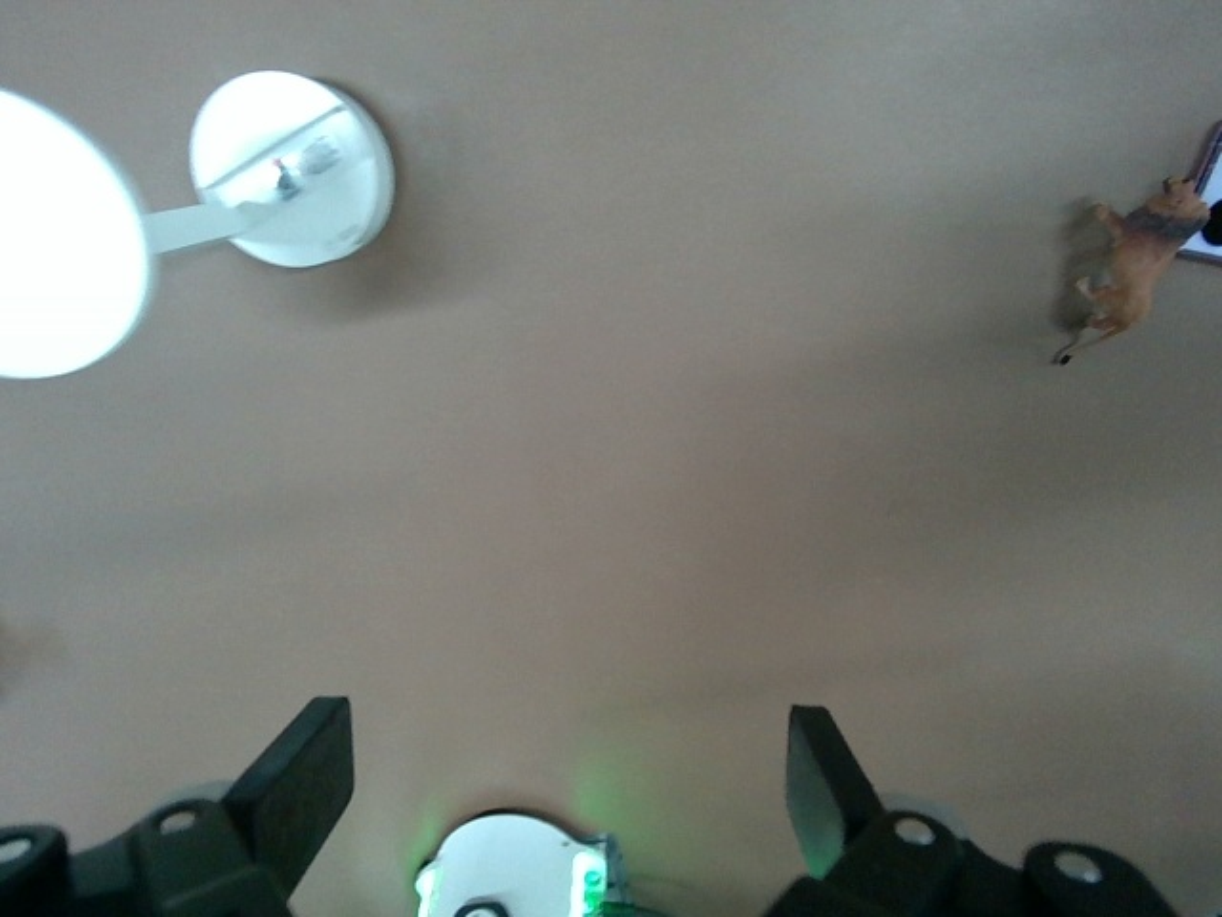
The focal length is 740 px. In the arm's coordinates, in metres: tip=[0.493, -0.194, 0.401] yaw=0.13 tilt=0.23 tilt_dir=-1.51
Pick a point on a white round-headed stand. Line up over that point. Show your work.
White round-headed stand: at (289, 169)
Where the gripper would land: (609, 380)
Offset right in the image ≈ -0.202 m
Offset up in the image ≈ 0.151 m
Image right, in the arm's axes = (cos(yaw), sin(yaw)) = (cos(0.13), sin(0.13)) = (0.992, 0.130)
Image up, in the arm's axes = (-sin(yaw), cos(yaw)) = (-0.130, 0.992)
Move = offset right × image right + offset up × image up = -0.202 × (0.992, 0.130) + 0.151 × (-0.130, 0.992) = (-0.220, 0.124) m
New position = tip + move = (0.493, -0.194) + (-0.220, 0.124) = (0.273, -0.070) m
Distance to move = √((-0.220)² + 0.124²) = 0.253 m
Lined up to begin with (within 0.02 m)? 0.253 ≥ 0.02, so no
